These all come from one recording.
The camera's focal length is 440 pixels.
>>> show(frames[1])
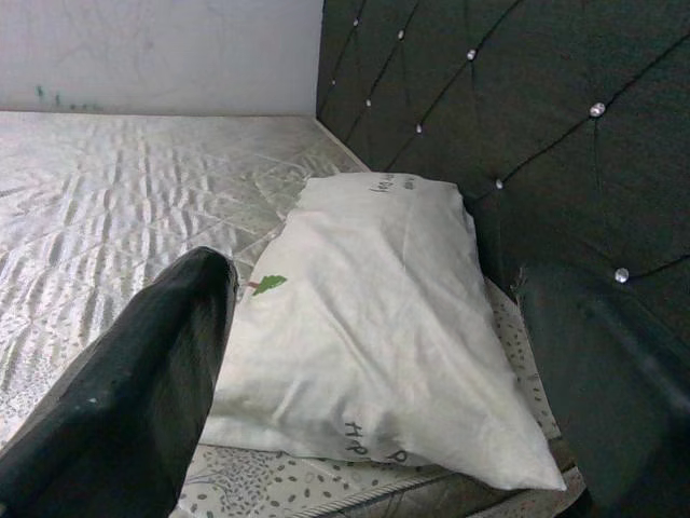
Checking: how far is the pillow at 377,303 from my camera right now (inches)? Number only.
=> 18.7
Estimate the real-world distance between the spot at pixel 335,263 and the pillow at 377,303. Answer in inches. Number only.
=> 3.1
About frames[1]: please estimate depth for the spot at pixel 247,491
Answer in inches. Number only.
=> 17.1
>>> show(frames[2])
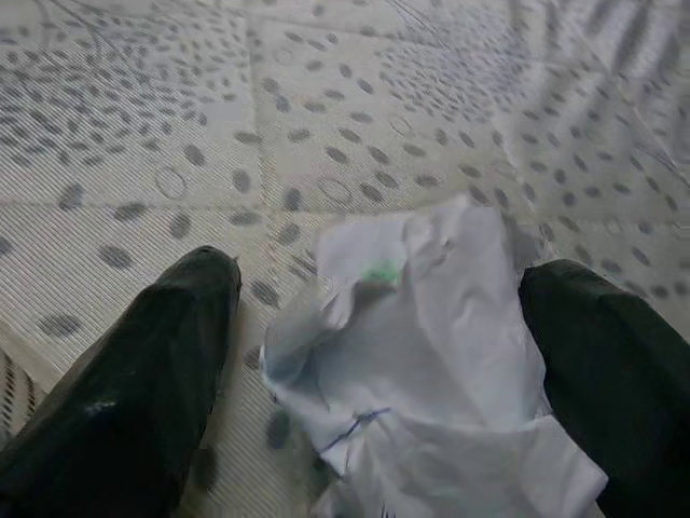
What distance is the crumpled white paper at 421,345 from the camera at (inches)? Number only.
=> 3.2
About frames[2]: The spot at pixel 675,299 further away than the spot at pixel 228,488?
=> Yes
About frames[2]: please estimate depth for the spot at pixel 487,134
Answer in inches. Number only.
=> 6.9
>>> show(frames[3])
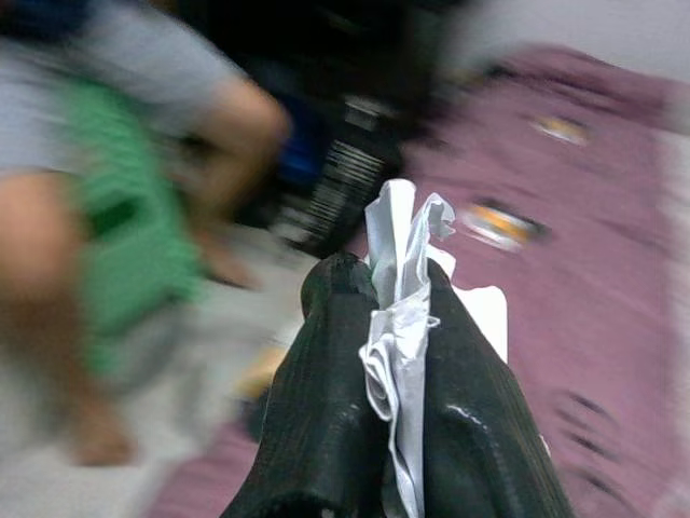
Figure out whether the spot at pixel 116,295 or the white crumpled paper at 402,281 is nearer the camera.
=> white crumpled paper at 402,281
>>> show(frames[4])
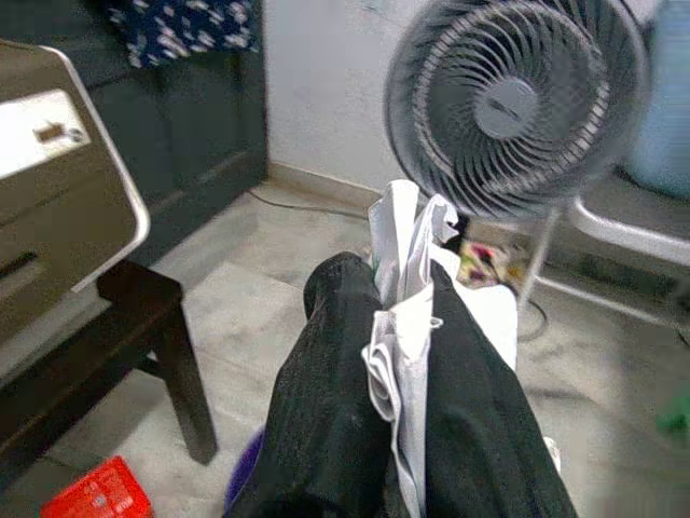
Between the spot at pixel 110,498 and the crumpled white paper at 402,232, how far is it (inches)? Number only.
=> 29.2
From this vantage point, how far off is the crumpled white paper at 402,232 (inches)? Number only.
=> 3.4
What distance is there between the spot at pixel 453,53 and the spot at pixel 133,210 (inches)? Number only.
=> 14.8
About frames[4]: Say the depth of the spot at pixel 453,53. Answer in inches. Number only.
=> 17.7
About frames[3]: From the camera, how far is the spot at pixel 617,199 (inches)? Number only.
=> 30.4
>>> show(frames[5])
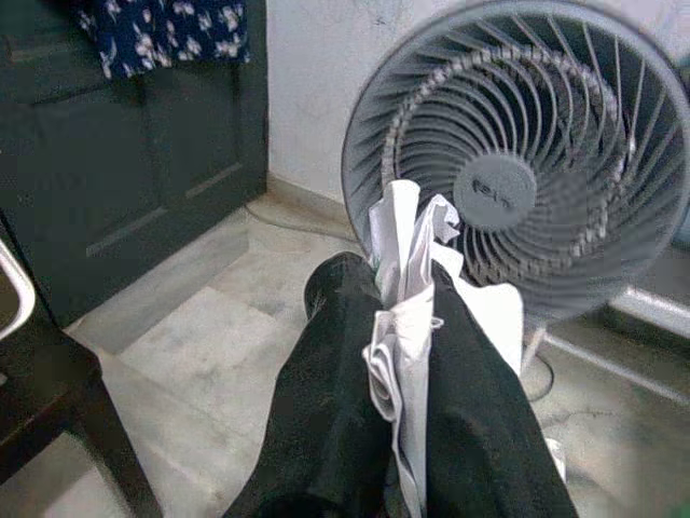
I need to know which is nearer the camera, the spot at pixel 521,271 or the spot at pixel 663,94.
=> spot at pixel 663,94
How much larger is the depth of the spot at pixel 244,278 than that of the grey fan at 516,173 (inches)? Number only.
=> 33.6
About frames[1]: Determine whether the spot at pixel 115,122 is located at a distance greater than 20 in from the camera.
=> Yes
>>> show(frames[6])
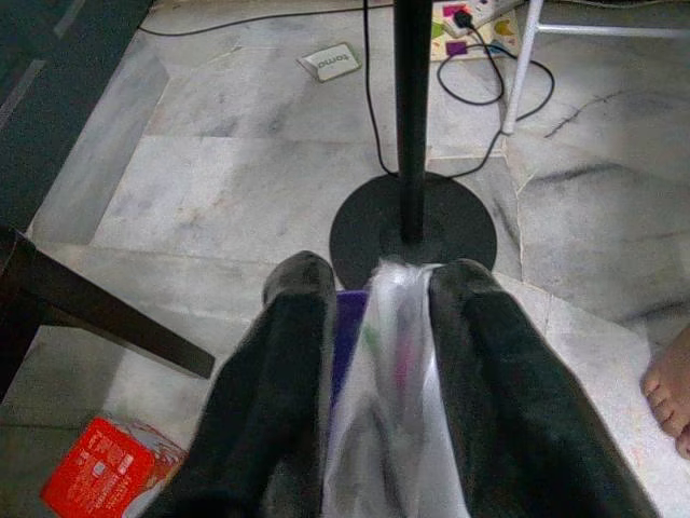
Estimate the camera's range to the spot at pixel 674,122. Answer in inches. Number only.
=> 32.6
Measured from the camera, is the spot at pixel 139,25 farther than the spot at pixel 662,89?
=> Yes
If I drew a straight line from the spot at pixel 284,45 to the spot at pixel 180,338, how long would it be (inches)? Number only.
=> 29.3
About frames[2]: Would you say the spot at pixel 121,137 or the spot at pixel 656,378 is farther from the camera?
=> spot at pixel 121,137
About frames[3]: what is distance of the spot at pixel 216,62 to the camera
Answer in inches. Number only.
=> 33.3
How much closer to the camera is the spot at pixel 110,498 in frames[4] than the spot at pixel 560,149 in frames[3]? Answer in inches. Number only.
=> 9.8
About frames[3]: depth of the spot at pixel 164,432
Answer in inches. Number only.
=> 34.1
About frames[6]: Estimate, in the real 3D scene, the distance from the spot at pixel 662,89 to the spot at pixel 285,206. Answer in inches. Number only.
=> 30.4
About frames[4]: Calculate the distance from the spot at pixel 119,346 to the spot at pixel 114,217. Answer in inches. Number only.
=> 5.8
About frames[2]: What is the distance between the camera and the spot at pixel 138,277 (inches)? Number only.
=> 4.2
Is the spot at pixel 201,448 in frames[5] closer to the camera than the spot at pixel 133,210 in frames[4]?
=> No
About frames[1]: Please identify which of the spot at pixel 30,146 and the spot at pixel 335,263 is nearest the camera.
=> spot at pixel 335,263
